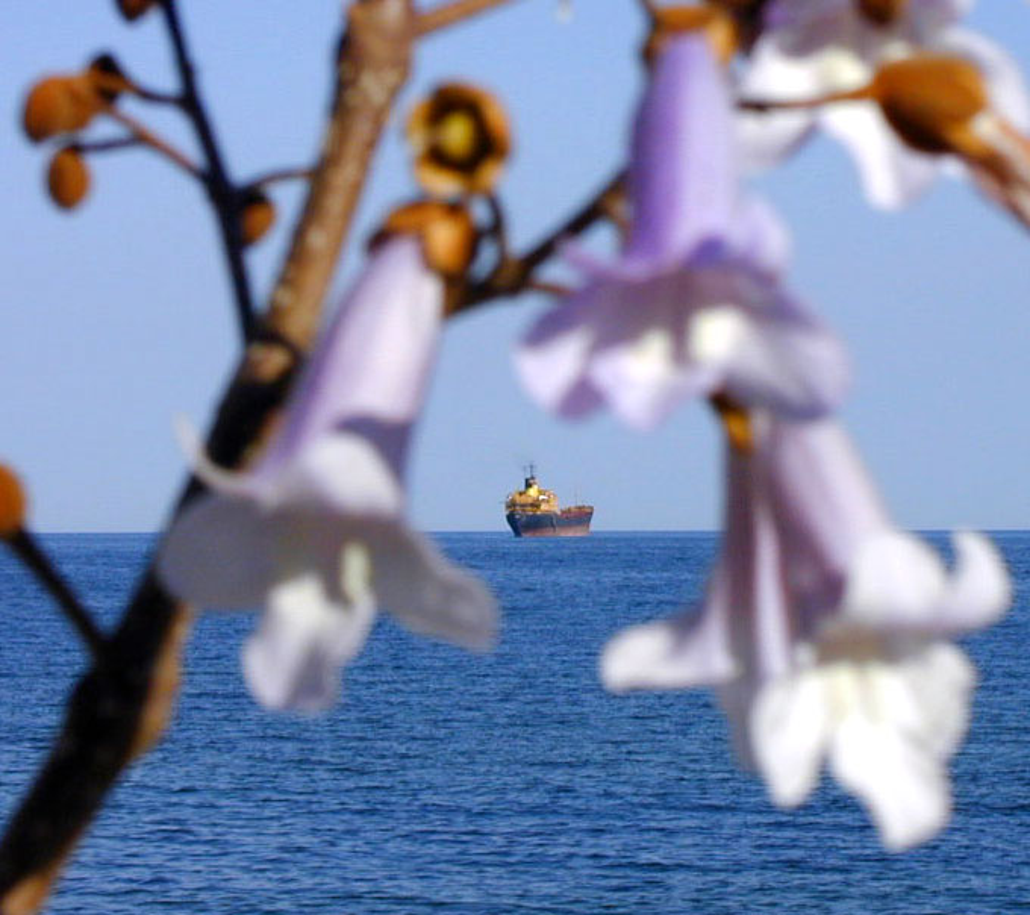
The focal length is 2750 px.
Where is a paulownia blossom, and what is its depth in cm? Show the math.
Location: (332, 503)
Opposite edges: (277, 703), (409, 235)
Span in the image = sqrt((409 - 277)**2 + (703 - 235)**2) = 486 px
Physical span ~ 5.3 cm
Depth = focal length * physical span / span in the image = 2750 * 5.3 / 486 = 30.0 cm
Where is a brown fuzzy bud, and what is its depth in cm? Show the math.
Location: (930, 100)
Opposite edges: (871, 85), (985, 109)
Span in the image = sqrt((985 - 871)**2 + (109 - 85)**2) = 116 px
Physical span ~ 1.3 cm
Depth = focal length * physical span / span in the image = 2750 * 1.3 / 116 = 30.8 cm
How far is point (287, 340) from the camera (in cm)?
33.3
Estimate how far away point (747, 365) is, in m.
0.273
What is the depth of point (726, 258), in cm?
27.3
